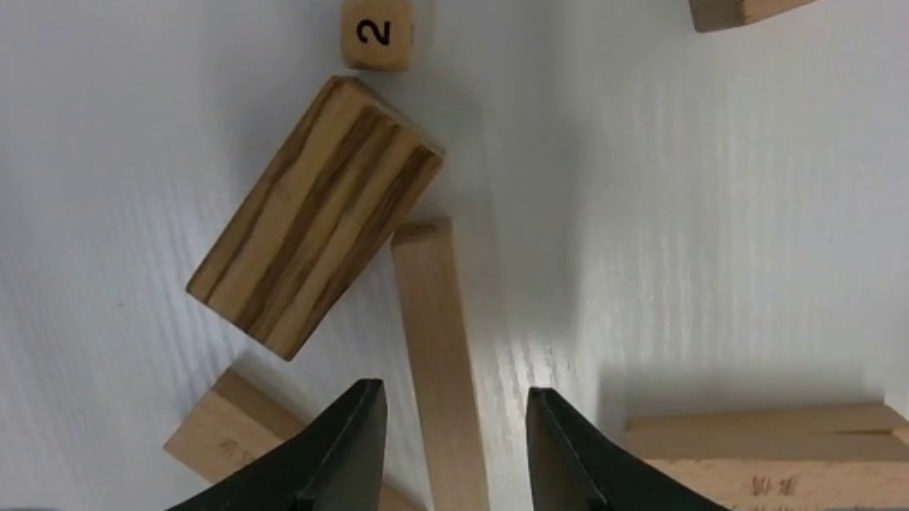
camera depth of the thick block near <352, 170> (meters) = 0.14
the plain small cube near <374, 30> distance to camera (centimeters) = 15
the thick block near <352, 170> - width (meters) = 0.03
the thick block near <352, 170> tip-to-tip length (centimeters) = 6
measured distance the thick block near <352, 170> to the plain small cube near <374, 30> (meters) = 0.03
